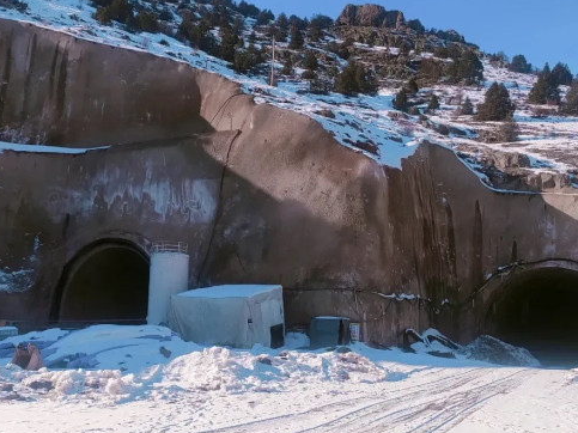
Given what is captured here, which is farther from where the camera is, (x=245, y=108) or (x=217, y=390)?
(x=245, y=108)

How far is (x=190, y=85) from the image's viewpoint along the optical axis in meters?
29.7

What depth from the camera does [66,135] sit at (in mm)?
29546

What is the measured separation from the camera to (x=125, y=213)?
90.3 feet

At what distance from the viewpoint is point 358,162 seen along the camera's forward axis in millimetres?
25379

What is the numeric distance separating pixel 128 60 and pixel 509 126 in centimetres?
2828

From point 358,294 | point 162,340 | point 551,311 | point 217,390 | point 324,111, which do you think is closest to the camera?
point 217,390

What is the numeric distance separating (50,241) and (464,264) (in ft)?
55.1

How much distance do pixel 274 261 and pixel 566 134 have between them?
3272 centimetres

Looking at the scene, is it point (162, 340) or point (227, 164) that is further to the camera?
point (227, 164)

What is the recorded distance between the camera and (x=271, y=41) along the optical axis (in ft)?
259

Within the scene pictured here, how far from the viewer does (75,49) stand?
29851 mm

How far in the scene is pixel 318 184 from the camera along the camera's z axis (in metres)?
25.2

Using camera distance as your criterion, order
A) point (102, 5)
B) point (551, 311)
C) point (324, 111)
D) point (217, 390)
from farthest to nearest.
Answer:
point (102, 5) → point (551, 311) → point (324, 111) → point (217, 390)

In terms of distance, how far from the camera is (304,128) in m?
26.1

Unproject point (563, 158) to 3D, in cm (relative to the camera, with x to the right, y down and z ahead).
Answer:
(1541, -327, 4040)

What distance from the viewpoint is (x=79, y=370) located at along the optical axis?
41.4 ft

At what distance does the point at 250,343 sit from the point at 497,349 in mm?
11864

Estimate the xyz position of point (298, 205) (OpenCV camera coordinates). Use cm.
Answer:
(34, -40, 2518)

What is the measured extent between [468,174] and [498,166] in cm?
580

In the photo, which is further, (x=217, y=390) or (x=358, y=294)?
(x=358, y=294)

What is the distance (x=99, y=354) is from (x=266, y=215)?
10.9m

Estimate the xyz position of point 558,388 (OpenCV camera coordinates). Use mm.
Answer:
(5681, 3626, 15131)
